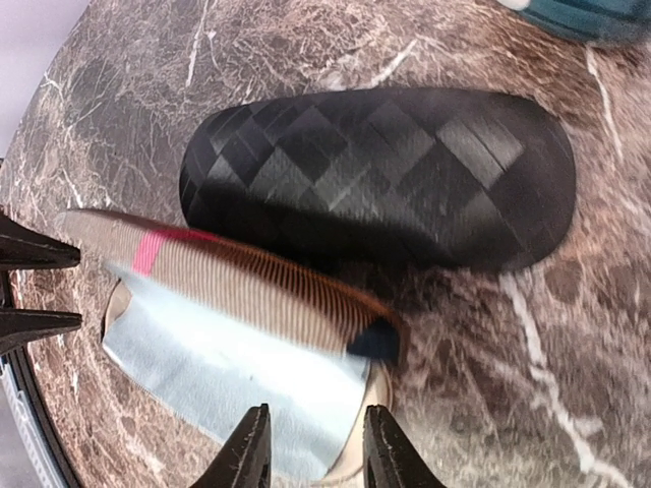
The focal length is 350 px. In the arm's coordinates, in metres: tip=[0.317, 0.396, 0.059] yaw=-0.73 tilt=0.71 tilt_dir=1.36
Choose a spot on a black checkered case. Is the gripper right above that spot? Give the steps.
Black checkered case: at (421, 177)
Where the gripper would land: (352, 393)
Error right in the image ≈ 0.031 m
Error up in the image ≈ 0.072 m
Image right, in the arm's axes = (cos(yaw), sin(yaw)) = (cos(-0.73), sin(-0.73)) = (0.745, -0.667)
Image up, in the arm's axes = (-sin(yaw), cos(yaw)) = (0.667, 0.745)
Move = error right × image right + error up × image up = 0.031 × (0.745, -0.667) + 0.072 × (0.667, 0.745) = (0.071, 0.033) m
New position = tip + move = (0.317, 0.396) + (0.071, 0.033) = (0.388, 0.429) m
Distance to move = √(0.071² + 0.033²) = 0.078 m
Lined up (within 0.02 m)? 0.078 ≥ 0.02, so no
